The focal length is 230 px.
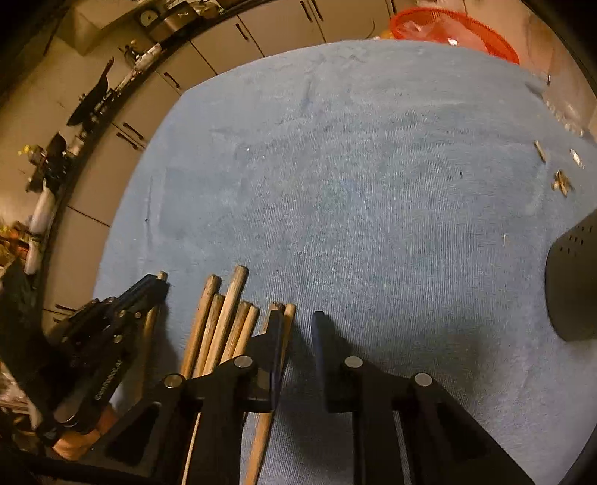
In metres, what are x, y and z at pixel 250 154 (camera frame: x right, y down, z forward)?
(-0.038, -0.091, 0.185)

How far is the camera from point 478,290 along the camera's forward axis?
3.82 inches

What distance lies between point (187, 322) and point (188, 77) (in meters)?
1.375

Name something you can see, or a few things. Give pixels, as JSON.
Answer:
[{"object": "holder", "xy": [575, 287]}]

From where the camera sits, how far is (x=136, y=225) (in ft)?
0.742

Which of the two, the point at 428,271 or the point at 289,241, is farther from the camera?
the point at 289,241

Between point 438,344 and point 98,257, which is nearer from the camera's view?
point 438,344

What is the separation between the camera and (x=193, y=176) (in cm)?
20.7

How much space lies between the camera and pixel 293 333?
129 millimetres

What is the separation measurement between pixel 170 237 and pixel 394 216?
18.8 cm

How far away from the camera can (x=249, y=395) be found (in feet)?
0.222

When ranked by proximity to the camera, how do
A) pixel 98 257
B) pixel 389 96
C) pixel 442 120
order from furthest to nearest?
pixel 98 257
pixel 389 96
pixel 442 120

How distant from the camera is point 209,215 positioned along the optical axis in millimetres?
180

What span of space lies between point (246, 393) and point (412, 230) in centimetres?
11.8

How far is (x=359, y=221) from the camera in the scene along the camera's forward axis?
5.25 inches

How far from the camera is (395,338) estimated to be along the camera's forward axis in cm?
10.8

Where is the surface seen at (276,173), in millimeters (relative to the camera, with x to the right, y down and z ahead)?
(-13, -65, 167)

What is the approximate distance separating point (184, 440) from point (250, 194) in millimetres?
162
